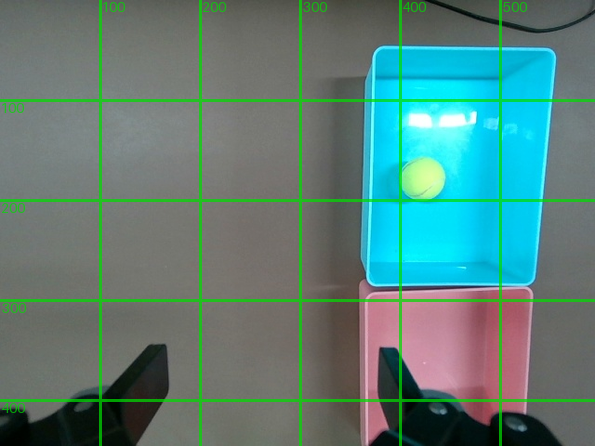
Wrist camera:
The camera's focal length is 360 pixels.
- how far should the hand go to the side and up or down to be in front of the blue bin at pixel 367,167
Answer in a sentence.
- To aim the arm at the blue bin at pixel 367,167, jog it 4.4 inches right and 3.9 inches up.
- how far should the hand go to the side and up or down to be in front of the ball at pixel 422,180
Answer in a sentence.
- Centering the claw on the ball at pixel 422,180 means moving it 7.5 inches right and 3.2 inches up.
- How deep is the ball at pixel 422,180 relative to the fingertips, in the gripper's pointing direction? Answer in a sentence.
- Along the tool axis, the ball at pixel 422,180 sits beyond the tool tip by 14.2 inches.
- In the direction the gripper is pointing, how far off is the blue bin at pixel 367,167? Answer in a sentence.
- The forward distance from the fingertips along the gripper's pointing direction to the blue bin at pixel 367,167 is 14.9 inches.
